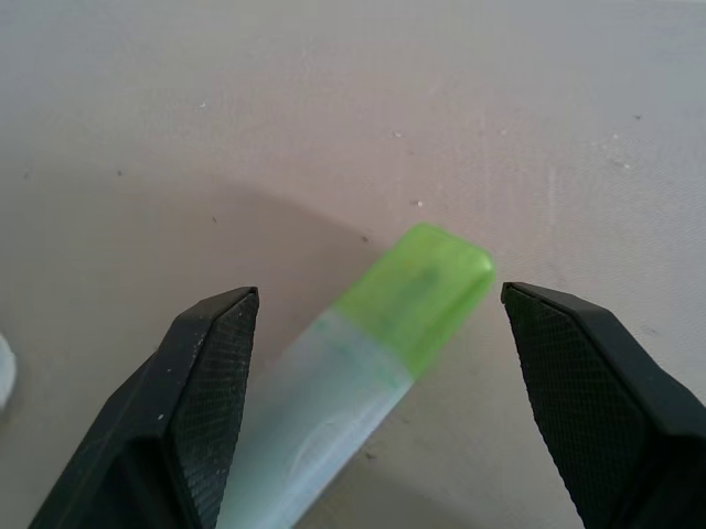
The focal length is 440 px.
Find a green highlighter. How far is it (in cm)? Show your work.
Location: (342, 377)
Opposite edges: (295, 341), (384, 417)
Span in the image = √((384 - 295)² + (417 - 341)²) = 117 px
Actual span ≈ 2.6 cm
Distance = focal length · actual span / span in the image = 440 · 2.6 / 117 = 9.8 cm
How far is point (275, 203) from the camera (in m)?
0.133
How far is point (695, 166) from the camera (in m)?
0.141
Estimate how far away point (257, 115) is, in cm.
15.2
